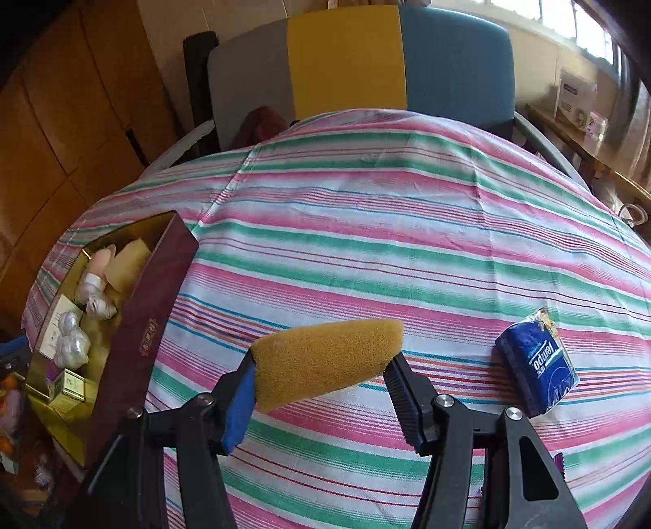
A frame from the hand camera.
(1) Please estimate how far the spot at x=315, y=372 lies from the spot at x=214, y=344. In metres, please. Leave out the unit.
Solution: 0.13
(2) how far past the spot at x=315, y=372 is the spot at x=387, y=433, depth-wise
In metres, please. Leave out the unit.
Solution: 0.05
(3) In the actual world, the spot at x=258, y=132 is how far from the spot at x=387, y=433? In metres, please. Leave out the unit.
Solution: 0.86
